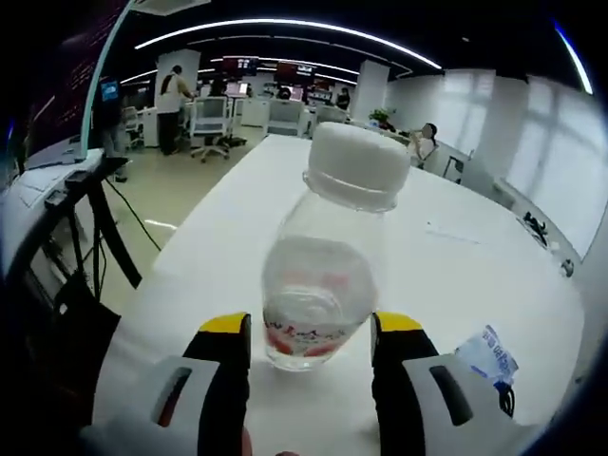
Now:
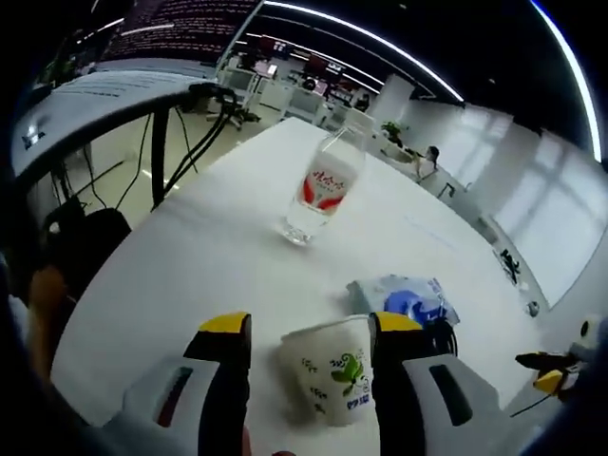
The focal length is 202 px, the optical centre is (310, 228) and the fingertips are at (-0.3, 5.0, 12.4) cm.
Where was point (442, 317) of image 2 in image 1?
[504, 382]
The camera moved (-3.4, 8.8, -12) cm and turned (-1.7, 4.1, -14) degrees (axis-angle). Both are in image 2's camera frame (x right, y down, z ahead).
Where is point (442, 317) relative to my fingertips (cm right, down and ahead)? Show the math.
Match in image 1: (504, 382)
Lens distortion: too large to triangulate
Depth: about 21.2 cm
Right of the camera: about 17.9 cm
Down from the camera: about 12.2 cm
From the fingertips = (right, down, depth) - fingertips = (17.9, 12.2, 21.2) - (-0.3, 5.0, 12.4) = (18.2, 7.2, 8.8) cm
Would the fingertips close on that exact spot? no
